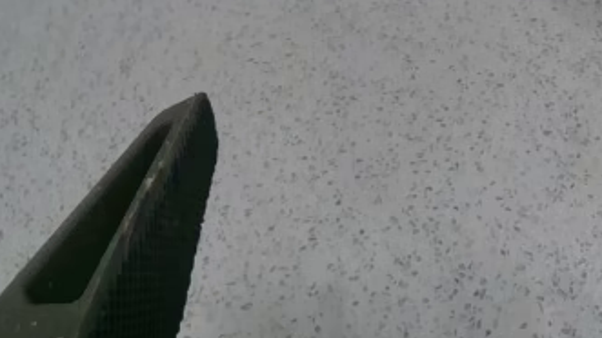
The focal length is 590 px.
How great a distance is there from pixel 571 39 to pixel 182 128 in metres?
0.32

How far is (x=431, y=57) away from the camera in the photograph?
0.37 metres

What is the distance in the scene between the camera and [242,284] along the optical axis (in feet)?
0.95

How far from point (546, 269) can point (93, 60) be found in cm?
33.6

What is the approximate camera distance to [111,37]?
1.480 ft

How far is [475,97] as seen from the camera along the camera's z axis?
0.34 m

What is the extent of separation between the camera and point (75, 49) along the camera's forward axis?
1.473 ft

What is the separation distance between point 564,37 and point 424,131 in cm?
12.1

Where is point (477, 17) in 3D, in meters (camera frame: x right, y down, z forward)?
(0.121, -0.104, 0.384)

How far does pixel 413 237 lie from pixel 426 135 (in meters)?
0.07

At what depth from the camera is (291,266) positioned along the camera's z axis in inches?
11.46

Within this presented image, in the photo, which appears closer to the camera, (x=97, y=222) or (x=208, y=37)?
(x=97, y=222)

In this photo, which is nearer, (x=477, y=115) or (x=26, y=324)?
(x=26, y=324)

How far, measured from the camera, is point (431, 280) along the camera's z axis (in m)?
0.27

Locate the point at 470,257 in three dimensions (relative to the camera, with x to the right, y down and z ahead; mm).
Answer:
(80, 42, 272)

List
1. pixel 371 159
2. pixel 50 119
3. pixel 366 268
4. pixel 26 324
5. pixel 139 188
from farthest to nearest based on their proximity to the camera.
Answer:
pixel 50 119, pixel 371 159, pixel 366 268, pixel 139 188, pixel 26 324

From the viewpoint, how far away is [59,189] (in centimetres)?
35.8

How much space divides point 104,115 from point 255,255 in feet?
0.52

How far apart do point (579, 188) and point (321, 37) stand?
0.663 ft

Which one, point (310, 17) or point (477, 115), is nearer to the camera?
point (477, 115)

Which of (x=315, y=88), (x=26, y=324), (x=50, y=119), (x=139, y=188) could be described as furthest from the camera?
(x=50, y=119)

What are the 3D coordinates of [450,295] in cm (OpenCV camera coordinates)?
(6.8, 5.7, 26.2)

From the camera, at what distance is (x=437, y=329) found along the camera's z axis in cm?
25.4
